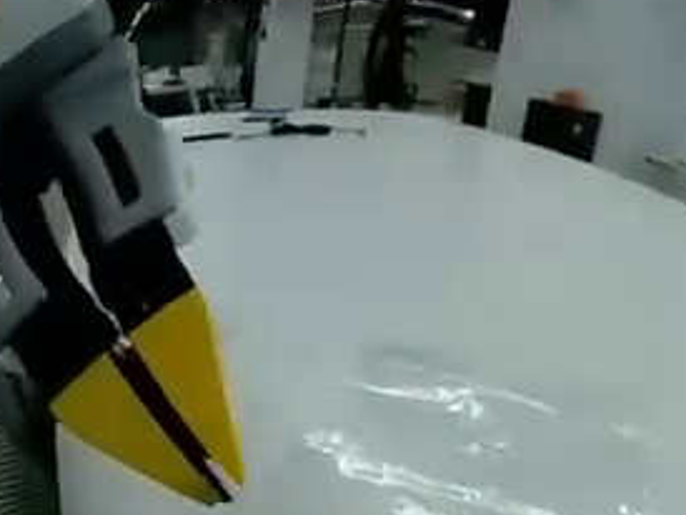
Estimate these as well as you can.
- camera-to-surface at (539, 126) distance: 2.785 meters
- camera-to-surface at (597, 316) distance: 0.404 meters
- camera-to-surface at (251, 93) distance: 5.618 meters
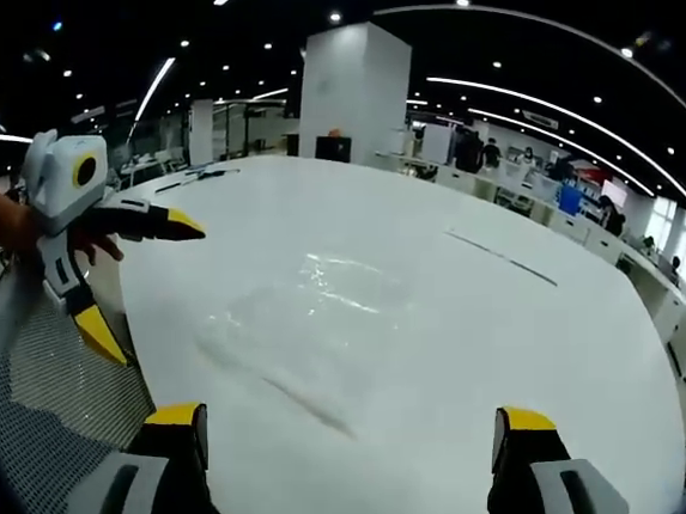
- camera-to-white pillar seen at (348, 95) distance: 2.564 meters
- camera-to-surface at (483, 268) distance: 0.414 meters
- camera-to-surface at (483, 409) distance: 0.172 meters
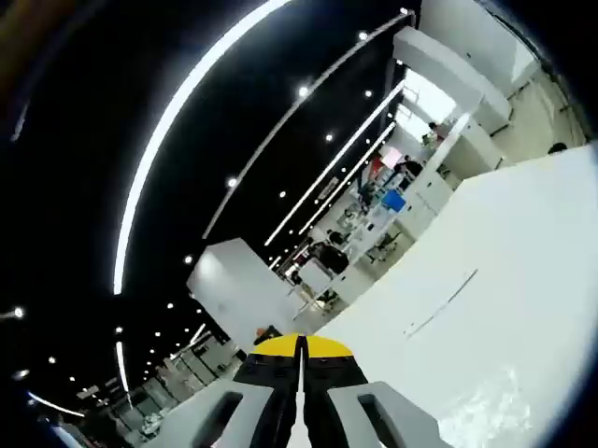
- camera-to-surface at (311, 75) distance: 2.273 meters
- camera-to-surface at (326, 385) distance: 0.062 meters
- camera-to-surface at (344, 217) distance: 4.253 meters
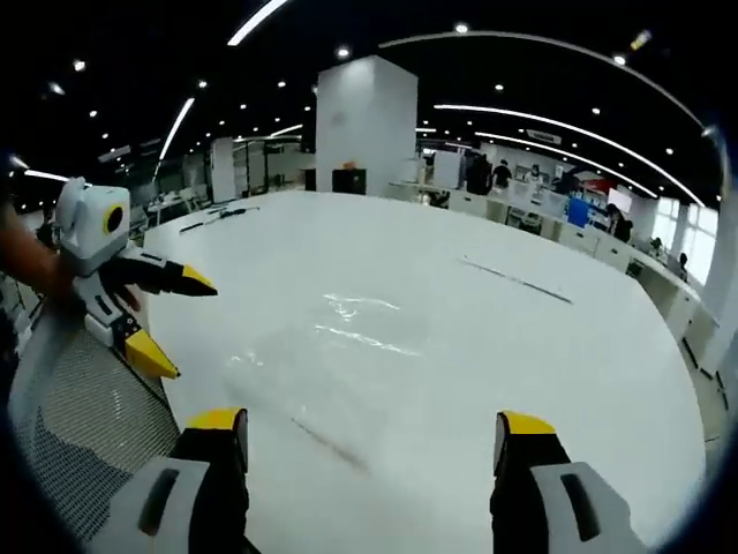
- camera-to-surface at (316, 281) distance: 0.433 meters
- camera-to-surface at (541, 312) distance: 0.365 meters
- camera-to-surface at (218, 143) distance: 3.999 meters
